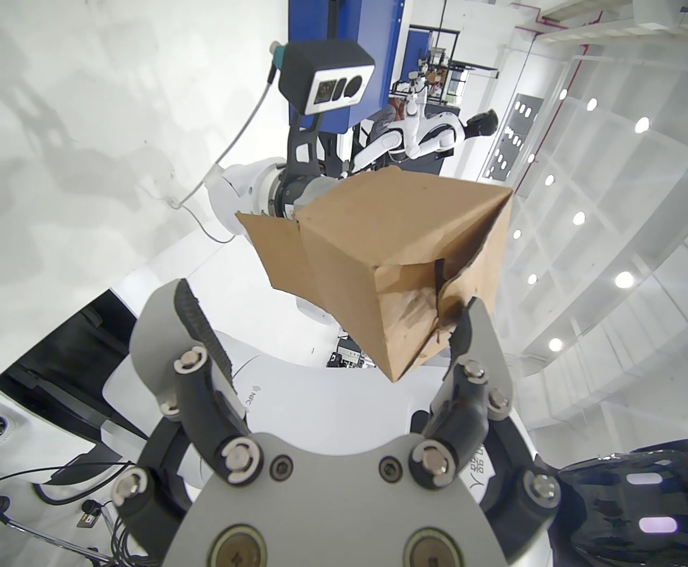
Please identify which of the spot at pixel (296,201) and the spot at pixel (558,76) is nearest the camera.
The spot at pixel (296,201)
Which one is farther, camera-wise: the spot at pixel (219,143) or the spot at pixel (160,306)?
The spot at pixel (219,143)
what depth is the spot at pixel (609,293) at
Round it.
Approx. 4.2 metres
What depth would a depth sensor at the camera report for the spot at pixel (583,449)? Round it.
Approx. 4.0 metres
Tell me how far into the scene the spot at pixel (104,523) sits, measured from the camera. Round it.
Approx. 1.2 metres
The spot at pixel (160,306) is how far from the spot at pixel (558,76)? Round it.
Approx. 9.1 metres
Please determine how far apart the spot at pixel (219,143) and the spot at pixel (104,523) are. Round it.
Approx. 2.0 metres
